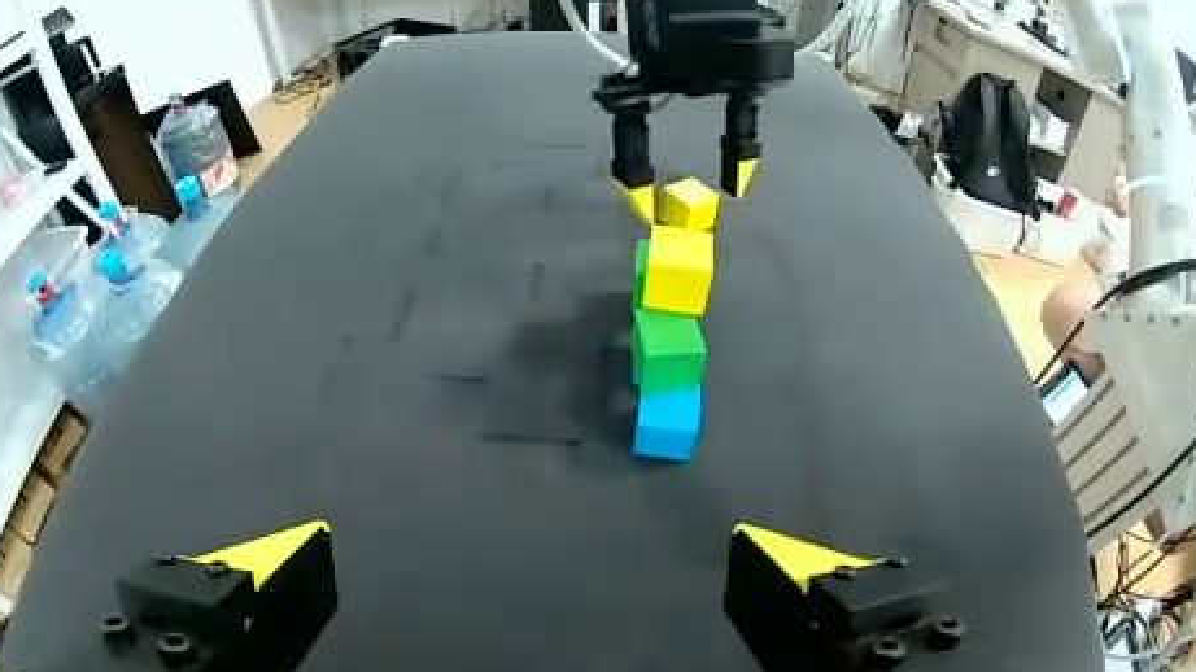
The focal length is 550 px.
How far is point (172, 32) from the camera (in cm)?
182.6
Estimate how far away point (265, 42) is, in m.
2.471
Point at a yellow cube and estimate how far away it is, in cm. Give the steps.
Location: (678, 255)
Edge pixels: (673, 309), (684, 232)
Size in pixels = sqrt((684 - 673)^2 + (309 - 232)^2) = 78 px
Physical size: about 3.7 cm
Distance = focal length * physical size / size in pixels = 550 * 3.7 / 78 = 26.1 cm
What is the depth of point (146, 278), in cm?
99.6
